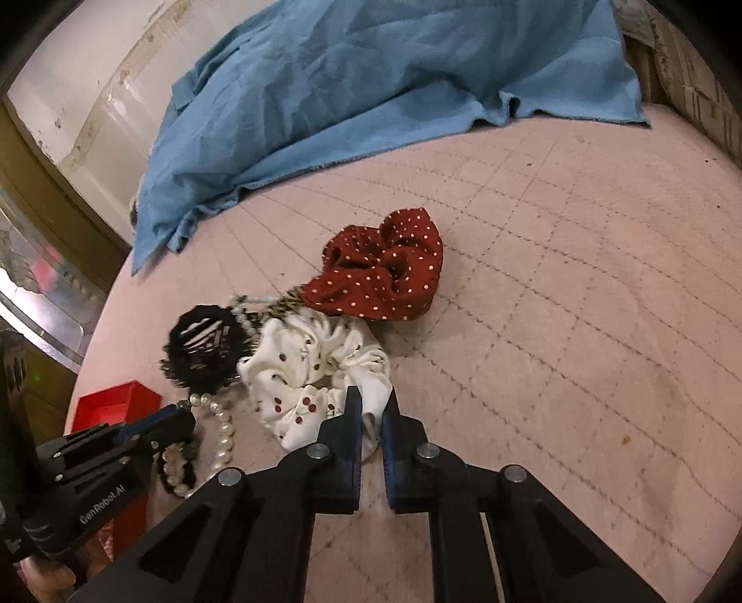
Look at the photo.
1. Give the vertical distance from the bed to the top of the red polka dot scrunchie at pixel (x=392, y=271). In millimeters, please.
39 millimetres.
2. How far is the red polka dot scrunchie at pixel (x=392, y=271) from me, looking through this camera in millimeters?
137 millimetres.
